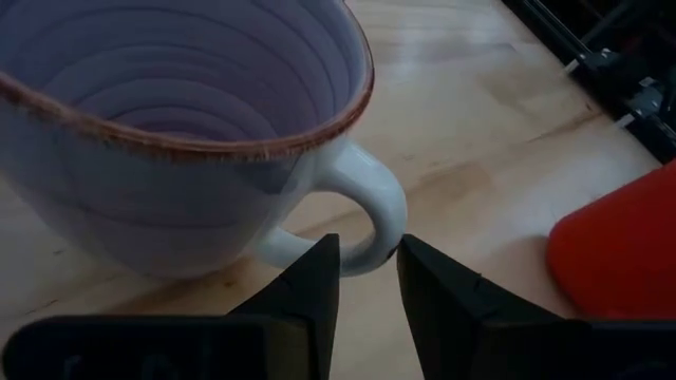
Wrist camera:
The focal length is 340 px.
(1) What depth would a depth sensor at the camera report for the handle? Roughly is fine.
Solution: About 9 cm from the camera.
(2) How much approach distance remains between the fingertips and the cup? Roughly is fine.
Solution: 4 cm in the pointing direction.
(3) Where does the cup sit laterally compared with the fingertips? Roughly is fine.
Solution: Looks like 7 cm to the left.
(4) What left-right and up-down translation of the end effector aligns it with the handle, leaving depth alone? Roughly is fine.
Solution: The offset is 1 cm to the left and 3 cm up.
